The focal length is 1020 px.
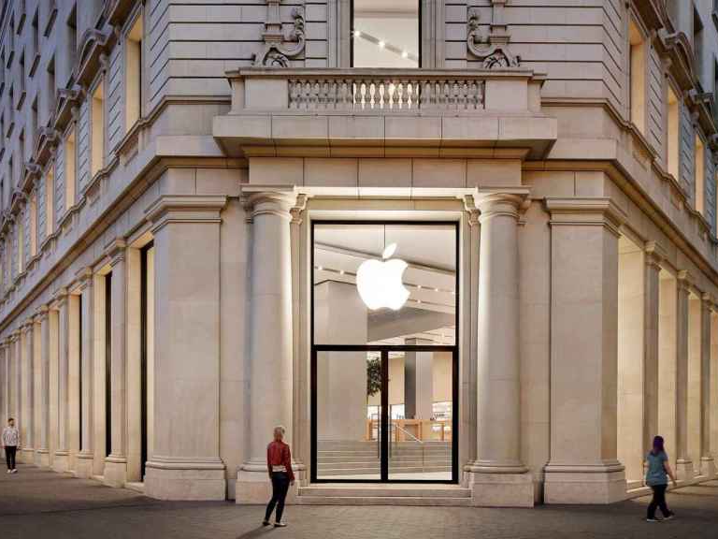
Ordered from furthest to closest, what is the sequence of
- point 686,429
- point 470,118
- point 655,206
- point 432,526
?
point 686,429, point 655,206, point 470,118, point 432,526

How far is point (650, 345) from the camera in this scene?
23.6 m

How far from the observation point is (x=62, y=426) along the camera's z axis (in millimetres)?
32281

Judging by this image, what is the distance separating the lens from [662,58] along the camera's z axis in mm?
25655

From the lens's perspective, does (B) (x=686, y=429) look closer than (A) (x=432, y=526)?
No

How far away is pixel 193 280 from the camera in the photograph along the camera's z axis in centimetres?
1987

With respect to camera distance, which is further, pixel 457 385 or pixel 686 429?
pixel 686 429

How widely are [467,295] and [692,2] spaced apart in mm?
15355

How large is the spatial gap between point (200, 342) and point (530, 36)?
28.8ft

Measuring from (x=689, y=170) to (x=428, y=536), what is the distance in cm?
1840

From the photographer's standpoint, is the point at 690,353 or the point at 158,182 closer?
the point at 158,182

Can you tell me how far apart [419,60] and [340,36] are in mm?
1623

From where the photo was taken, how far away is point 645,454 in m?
22.6

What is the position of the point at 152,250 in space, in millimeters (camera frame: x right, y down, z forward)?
(-4689, -436, 23347)

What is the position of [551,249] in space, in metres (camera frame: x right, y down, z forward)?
(3.73, -0.39, 19.74)

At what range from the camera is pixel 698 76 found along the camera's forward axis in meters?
31.5

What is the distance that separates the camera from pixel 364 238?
20.6 m

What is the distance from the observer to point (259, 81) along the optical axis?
19.1 metres

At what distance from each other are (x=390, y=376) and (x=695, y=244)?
481 inches

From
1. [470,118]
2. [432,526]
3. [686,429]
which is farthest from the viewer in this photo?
[686,429]

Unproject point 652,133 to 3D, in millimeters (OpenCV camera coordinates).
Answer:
(7096, -3294, 24529)

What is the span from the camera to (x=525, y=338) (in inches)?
770

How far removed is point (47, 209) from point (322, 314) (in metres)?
18.8
